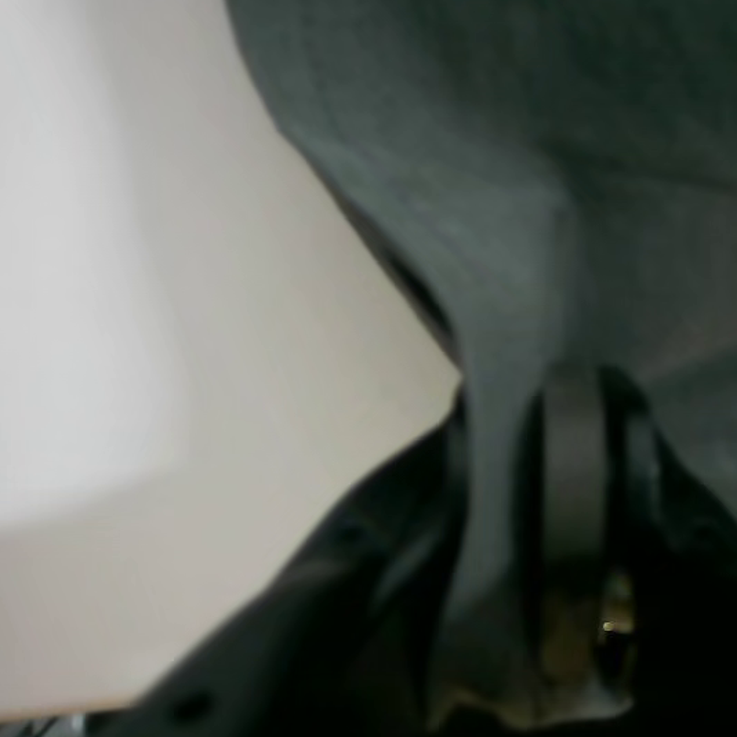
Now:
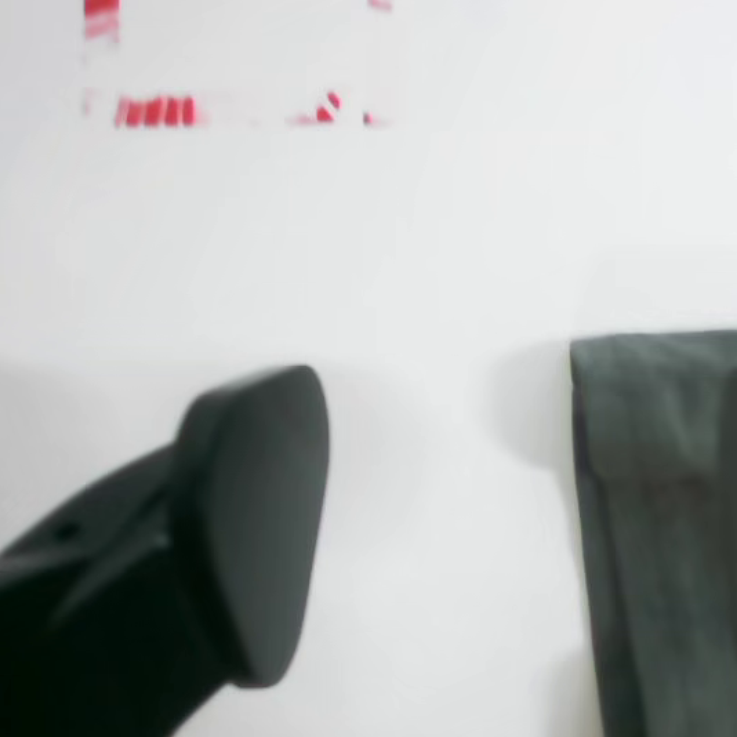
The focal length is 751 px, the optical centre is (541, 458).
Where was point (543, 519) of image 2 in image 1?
out of view
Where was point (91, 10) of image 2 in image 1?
out of view
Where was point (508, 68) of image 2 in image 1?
out of view
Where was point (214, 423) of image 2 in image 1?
on the gripper
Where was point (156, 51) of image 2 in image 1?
out of view
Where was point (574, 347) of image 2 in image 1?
out of view
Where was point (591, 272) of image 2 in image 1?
out of view
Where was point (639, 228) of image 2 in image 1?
out of view
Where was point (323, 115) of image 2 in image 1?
out of view
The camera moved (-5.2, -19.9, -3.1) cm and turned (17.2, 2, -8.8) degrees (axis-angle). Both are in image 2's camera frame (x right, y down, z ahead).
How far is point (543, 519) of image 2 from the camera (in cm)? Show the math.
In image 1: out of view, so can't triangulate
Estimated depth ≈ 16.9 cm
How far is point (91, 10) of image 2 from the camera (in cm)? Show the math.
In image 1: out of view, so can't triangulate
Estimated depth ≈ 19.2 cm
